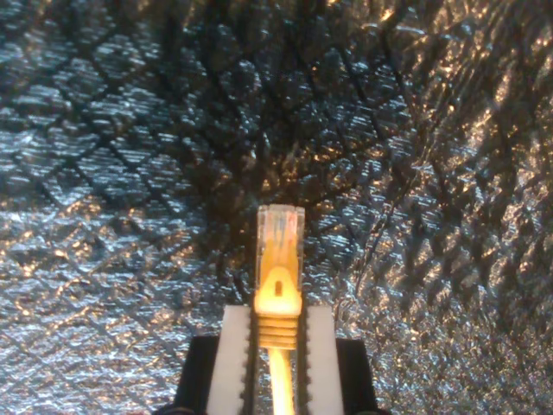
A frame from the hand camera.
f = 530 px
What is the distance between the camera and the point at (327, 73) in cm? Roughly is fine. 12 centimetres
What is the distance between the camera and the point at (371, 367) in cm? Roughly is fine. 17 centimetres
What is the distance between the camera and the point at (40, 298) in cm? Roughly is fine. 13 centimetres
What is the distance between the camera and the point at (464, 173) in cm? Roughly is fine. 14 centimetres
